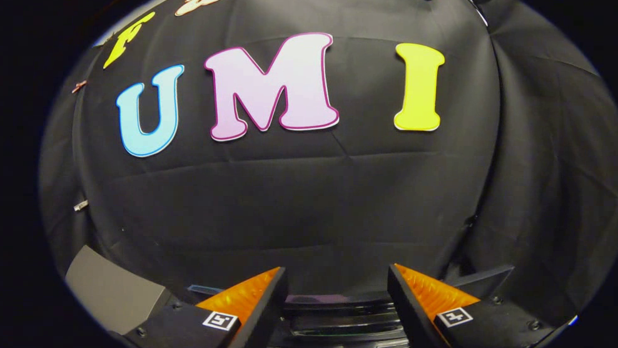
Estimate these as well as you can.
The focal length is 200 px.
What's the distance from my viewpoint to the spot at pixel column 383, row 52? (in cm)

42.8 centimetres, roughly.

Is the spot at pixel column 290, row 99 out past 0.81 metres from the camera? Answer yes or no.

no

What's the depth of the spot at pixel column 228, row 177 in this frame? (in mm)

Estimated at 572 millimetres.

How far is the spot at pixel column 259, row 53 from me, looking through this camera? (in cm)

It's roughly 44.3 centimetres from the lens.

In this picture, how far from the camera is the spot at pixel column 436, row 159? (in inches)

I'd say 21.1 inches.

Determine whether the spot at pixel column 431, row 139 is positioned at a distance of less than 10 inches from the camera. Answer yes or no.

no

